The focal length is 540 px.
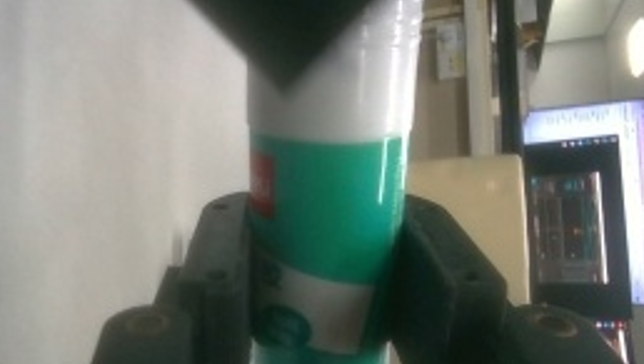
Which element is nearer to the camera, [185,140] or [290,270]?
[290,270]

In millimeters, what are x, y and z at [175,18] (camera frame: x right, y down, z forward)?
(-52, -58, 189)

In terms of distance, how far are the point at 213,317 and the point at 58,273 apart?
0.079 metres

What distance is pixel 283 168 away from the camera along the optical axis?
3.18 inches

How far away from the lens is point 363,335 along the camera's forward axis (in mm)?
86

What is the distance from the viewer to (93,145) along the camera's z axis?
0.474ft

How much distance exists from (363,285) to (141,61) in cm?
11.8

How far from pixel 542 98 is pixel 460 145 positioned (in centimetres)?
278.8

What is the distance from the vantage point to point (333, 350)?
0.086 m

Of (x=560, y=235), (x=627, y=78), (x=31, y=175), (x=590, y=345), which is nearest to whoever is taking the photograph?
(x=590, y=345)

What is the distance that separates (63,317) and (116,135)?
0.054 metres

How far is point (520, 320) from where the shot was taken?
0.071 meters

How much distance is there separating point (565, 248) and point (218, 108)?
4.957 feet

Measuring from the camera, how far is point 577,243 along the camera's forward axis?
5.020ft

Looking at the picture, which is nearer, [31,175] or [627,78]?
[31,175]

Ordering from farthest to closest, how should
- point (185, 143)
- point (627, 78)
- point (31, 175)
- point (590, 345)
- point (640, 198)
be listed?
point (627, 78), point (640, 198), point (185, 143), point (31, 175), point (590, 345)

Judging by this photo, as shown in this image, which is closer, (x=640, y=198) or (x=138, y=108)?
(x=138, y=108)

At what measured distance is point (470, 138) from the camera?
4.392ft

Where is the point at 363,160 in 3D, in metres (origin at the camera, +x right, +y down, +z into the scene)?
(0.006, -0.003, 0.079)

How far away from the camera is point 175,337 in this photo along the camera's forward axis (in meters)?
0.063

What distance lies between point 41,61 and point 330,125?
0.089m

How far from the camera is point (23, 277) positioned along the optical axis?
119 mm

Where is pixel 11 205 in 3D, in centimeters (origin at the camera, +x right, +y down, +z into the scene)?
(-7.0, 0.5, 11.7)
